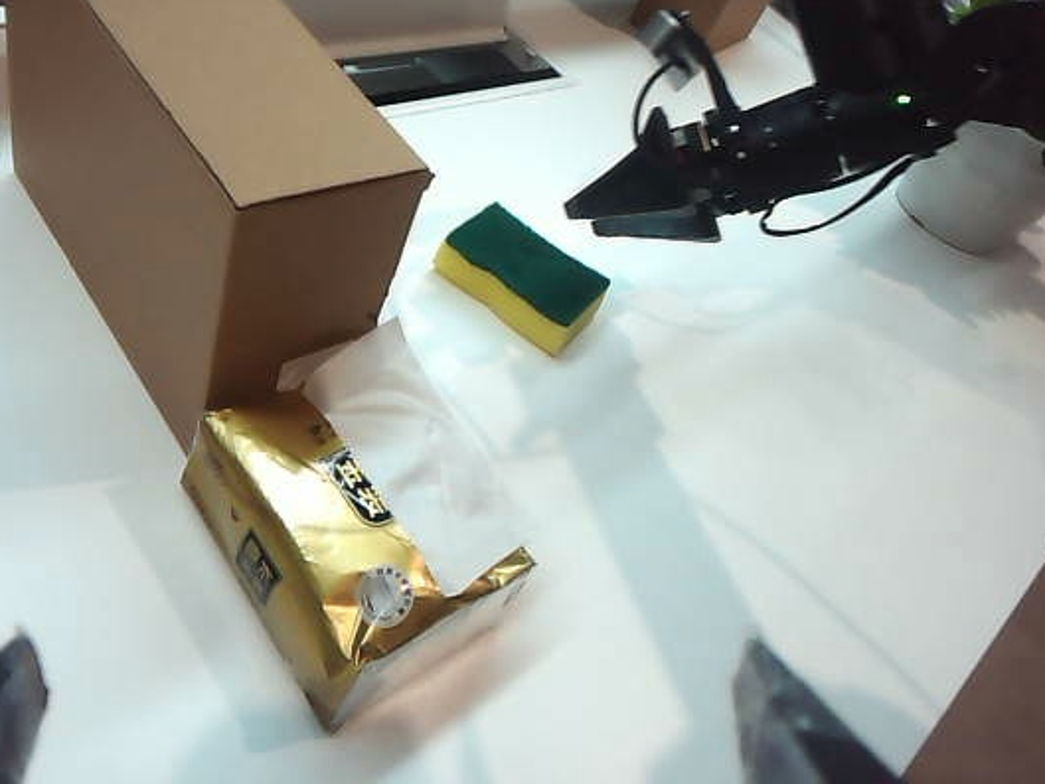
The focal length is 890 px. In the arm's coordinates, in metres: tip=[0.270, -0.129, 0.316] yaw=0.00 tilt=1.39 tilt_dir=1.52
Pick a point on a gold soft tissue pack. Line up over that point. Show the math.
Gold soft tissue pack: pixel (342, 557)
Where the gripper would land: below the picture
Offset right in the picture ~ 0.013 m
Offset up in the picture ~ 0.167 m
Picture right, in the arm's axes = (cos(yaw), sin(yaw)) = (cos(0.00), sin(0.00)) = (1.000, 0.000)
Picture up, in the arm's axes = (-sin(yaw), cos(yaw)) = (0.000, 1.000)
Move = offset right * picture right + offset up * picture up = 0.013 * (1.000, 0.000) + 0.167 * (0.000, 1.000) = (0.013, 0.167) m
New position = tip + move = (0.270, -0.129) + (0.013, 0.167) = (0.283, 0.038) m
Distance to move = sqrt(0.013**2 + 0.167**2) = 0.168 m
Lined up before moving (within 0.02 m)? 0.168 >= 0.02, so no
